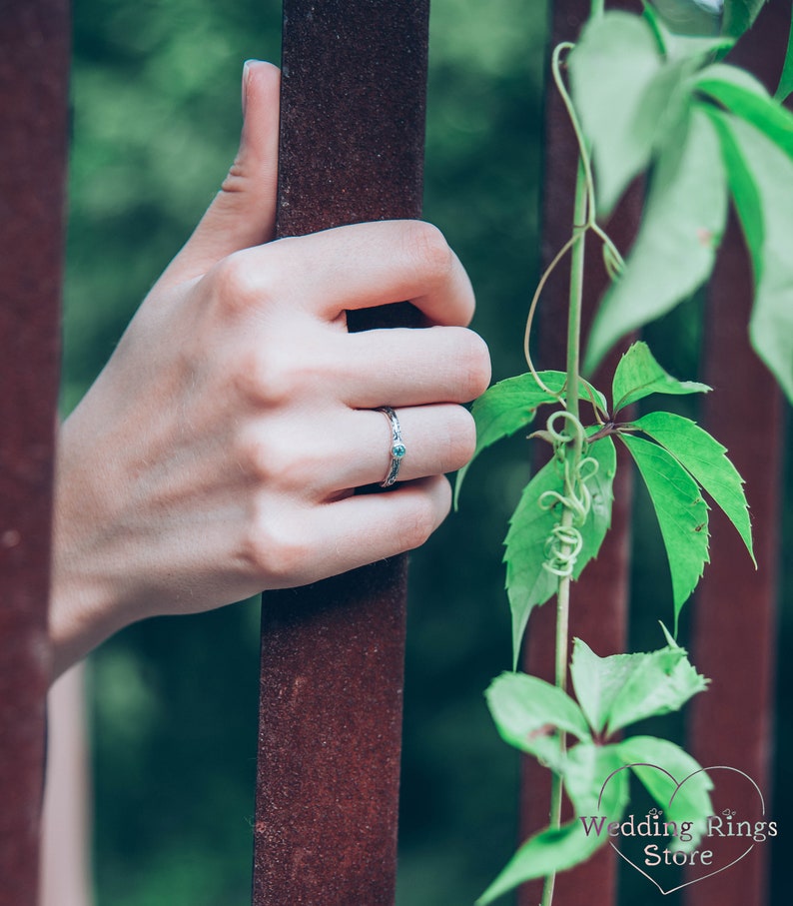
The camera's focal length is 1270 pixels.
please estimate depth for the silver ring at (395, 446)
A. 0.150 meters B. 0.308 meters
B

